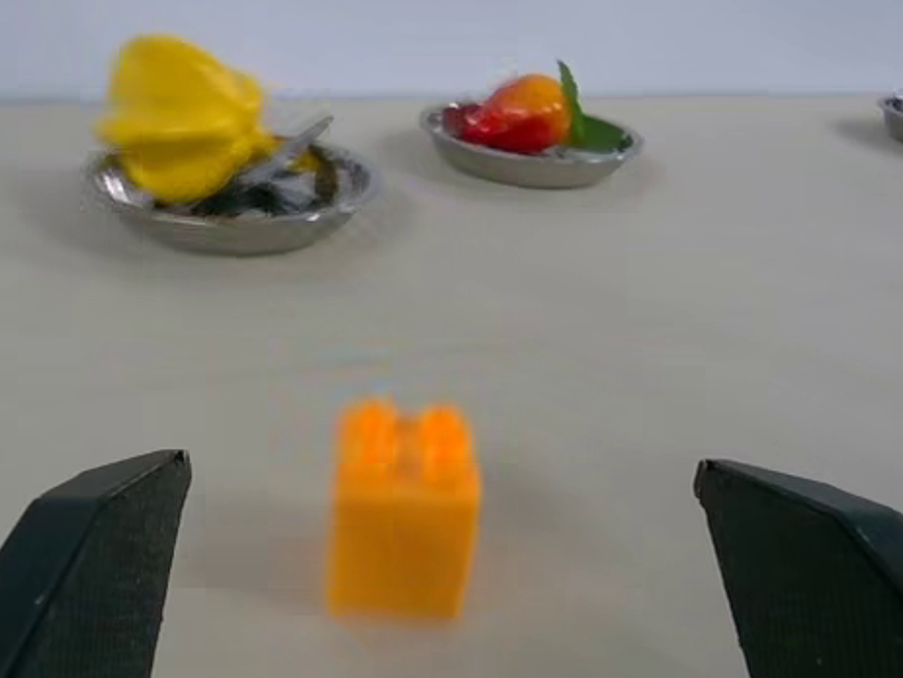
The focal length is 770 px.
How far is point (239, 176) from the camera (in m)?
0.383
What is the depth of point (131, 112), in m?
0.372
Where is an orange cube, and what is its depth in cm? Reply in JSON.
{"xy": [403, 512], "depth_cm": 18.0}
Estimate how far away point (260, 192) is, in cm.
38.8
